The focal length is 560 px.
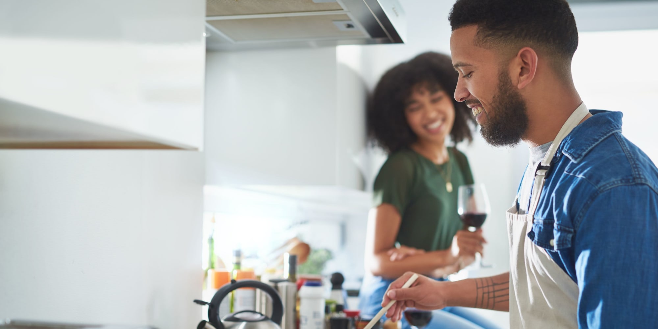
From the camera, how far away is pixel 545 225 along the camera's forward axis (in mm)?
874

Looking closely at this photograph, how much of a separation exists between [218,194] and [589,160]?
1.28 meters

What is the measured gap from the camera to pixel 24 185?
2.98 ft

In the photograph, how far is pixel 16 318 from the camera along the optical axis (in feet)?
2.91

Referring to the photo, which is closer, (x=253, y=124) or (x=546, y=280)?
(x=546, y=280)

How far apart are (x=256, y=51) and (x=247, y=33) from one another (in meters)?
0.20

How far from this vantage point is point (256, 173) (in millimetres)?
1608

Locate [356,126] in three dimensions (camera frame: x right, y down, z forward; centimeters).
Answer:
(10, -14, 202)

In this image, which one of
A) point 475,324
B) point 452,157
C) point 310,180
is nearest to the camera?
point 310,180

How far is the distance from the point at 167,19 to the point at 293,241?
1.64 m

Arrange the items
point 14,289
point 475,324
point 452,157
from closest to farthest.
point 14,289 < point 475,324 < point 452,157

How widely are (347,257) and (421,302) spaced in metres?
2.12

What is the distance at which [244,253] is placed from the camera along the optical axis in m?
2.41

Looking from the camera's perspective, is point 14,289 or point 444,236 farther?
point 444,236

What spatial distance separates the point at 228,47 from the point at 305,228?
5.16ft

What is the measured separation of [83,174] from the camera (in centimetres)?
103

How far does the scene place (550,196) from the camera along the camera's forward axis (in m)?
0.88

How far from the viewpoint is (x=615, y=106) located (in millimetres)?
2854

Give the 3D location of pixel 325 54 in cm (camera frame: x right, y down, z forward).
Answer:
(-1, -31, 158)

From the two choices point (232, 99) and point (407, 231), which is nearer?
point (232, 99)

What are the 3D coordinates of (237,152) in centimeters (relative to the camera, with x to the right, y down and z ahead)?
(-26, -3, 162)

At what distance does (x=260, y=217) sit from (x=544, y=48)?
177cm

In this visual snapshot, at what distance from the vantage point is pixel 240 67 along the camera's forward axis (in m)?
1.63
